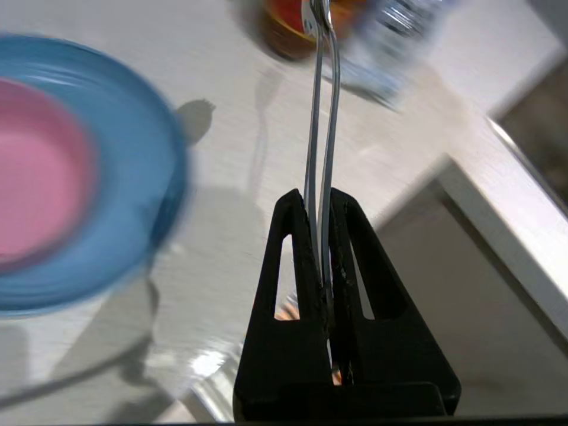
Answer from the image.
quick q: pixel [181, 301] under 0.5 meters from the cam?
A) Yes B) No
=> A
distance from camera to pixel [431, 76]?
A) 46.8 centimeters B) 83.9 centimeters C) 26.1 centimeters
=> A
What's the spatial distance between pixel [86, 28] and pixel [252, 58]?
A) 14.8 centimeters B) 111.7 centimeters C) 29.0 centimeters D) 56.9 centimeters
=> A
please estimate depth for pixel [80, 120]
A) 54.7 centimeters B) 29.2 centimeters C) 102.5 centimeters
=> B
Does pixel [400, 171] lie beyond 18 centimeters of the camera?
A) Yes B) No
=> A
